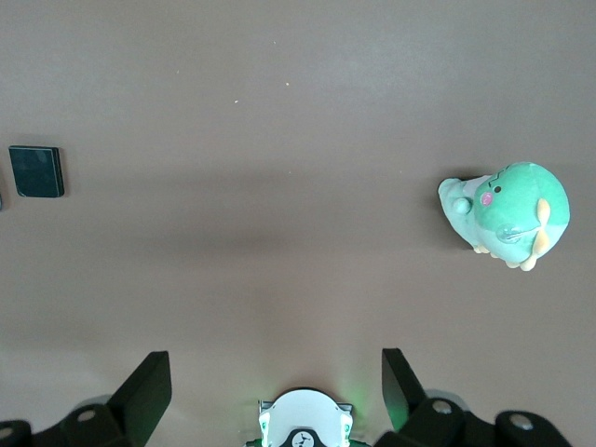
**Question:** depth from camera for the phone
A rough figure will do. Reply in plain English.
**Answer:** Roughly 588 millimetres.

**Question:** Tell me the width of the phone in the real world. A rough figure will do. Reply in plain English.
**Answer:** Maybe 77 millimetres.

